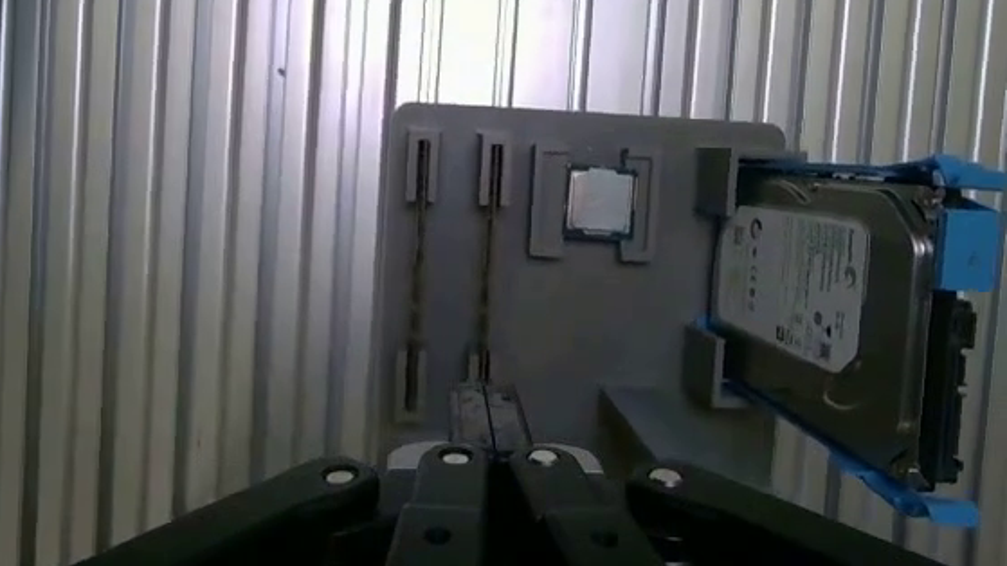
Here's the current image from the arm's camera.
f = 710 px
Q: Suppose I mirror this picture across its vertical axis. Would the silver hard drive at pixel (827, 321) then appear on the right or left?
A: Left
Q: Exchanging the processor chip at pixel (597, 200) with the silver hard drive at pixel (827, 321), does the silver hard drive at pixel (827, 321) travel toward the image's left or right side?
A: Left
